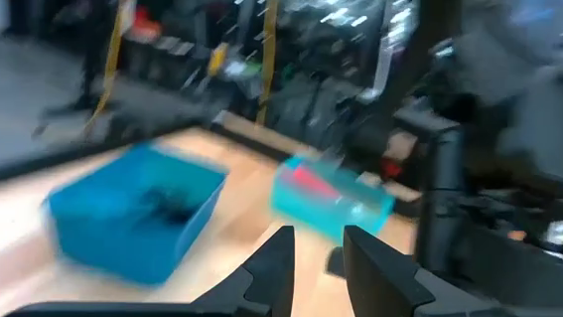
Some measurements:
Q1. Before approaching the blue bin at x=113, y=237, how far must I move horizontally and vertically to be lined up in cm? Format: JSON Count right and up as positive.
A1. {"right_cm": -16.5, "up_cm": -8.8}

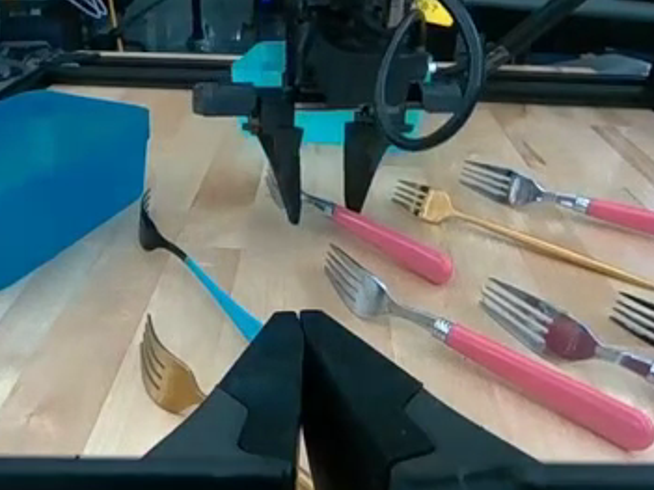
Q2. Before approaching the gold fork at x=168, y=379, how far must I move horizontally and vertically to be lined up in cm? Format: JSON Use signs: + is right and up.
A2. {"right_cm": -4.5, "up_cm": -11.6}

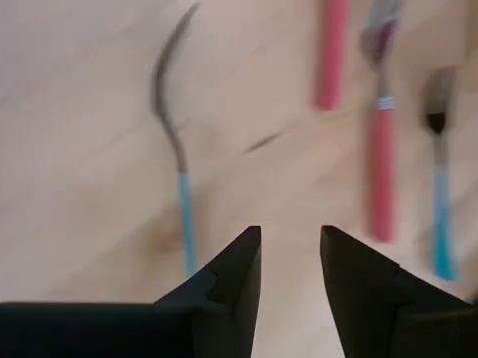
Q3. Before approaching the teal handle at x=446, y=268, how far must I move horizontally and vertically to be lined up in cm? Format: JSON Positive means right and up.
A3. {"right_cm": 14.8, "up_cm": -10.7}

